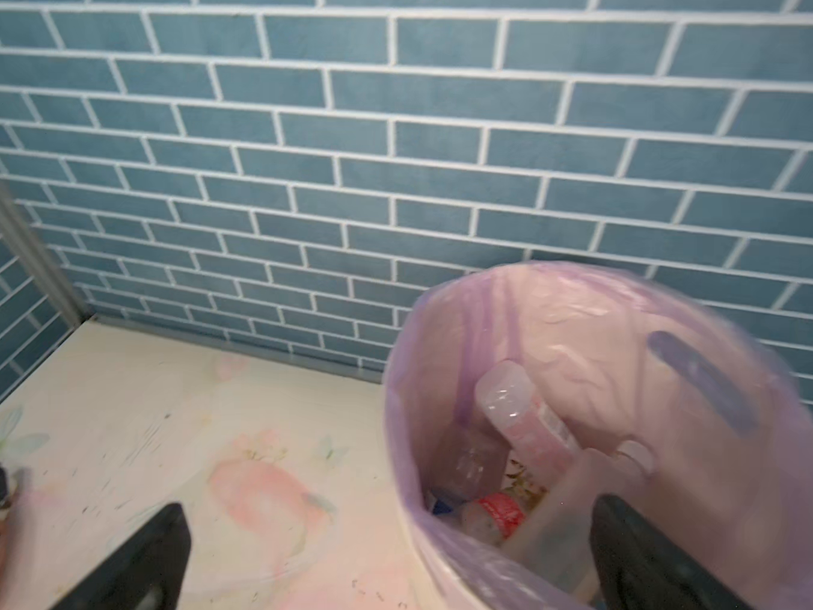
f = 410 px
### how much to nudge the hand left or right for the bottle near (509, 401)
Roughly is fine. Spell it out.
Five inches to the right

### how much to nudge the hand left or right for the bin near (750, 497)
Roughly is fine. Spell it out.
Ten inches to the right

### How much further along its pointing direction must the tool tip go to reach the level of the bottle near (509, 401)? Roughly is fine. Spell it out.
Nine inches

